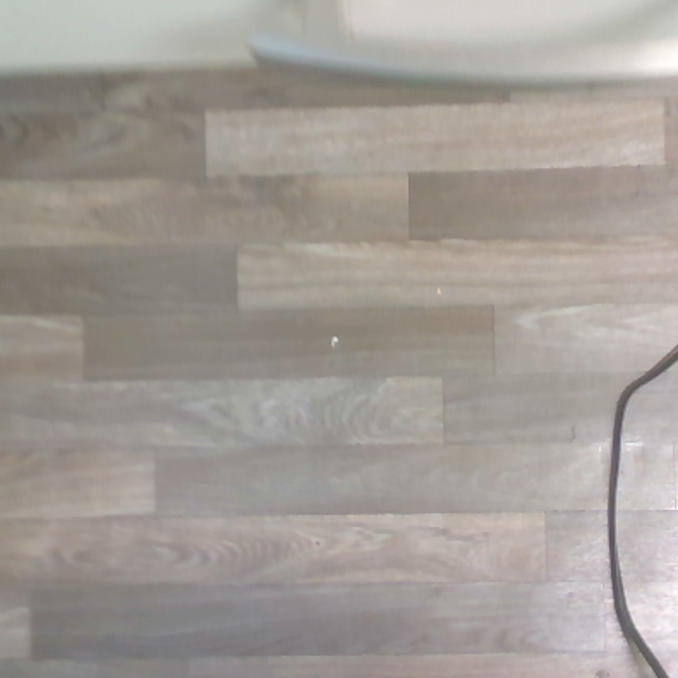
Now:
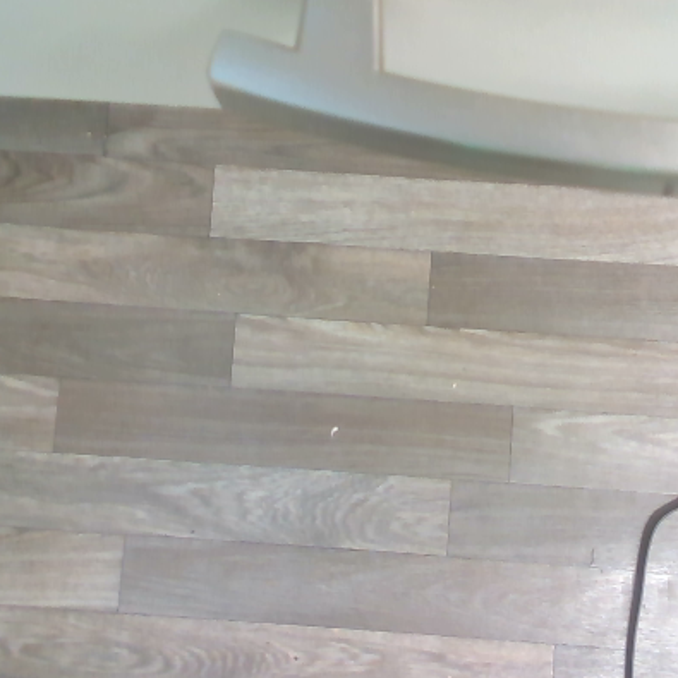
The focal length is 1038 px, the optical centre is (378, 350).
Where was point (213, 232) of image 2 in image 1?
[209, 172]
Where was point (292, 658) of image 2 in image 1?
[315, 544]
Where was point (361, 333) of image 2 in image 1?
[350, 252]
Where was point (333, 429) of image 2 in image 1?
[334, 340]
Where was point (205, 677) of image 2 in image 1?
[239, 566]
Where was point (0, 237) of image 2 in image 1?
[16, 192]
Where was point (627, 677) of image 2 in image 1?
[610, 534]
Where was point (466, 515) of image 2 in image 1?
[458, 406]
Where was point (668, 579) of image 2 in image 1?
[642, 446]
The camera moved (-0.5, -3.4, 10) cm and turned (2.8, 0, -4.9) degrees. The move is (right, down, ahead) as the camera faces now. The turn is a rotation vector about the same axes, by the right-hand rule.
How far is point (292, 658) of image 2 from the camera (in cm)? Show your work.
Same point in image 1: (315, 544)
Lens distortion: small
Corrected for the turn = (315, 544) rotated by (-2.8, 0, 4.9) degrees = (296, 591)
Shift in y = 591 - 658 = -67 px
Pixels from centre = 591 - 350 = 241 px
Depth = (focal length * move down - pixels from centre * move ahead) / shift = (1038 * (-3.4) - 241 * 10) / (-67) = (-3529.2 - 2410) / (-67) = -5939.2 / (-67) = 88.6 cm
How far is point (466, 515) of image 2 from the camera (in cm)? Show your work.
Same point in image 1: (458, 406)
Lens distortion: small
Corrected for the turn = (458, 406) rotated by (-2.8, 0, 4.9) degrees = (451, 464)
Shift in y = 464 - 515 = -51 px
Pixels from centre = 464 - 350 = 114 px
Depth = (focal length * move down - pixels from centre * move ahead) / shift = (1038 * (-3.4) - 114 * 10) / (-51) = (-3529.2 - 1140) / (-51) = -4669.2 / (-51) = 91.6 cm
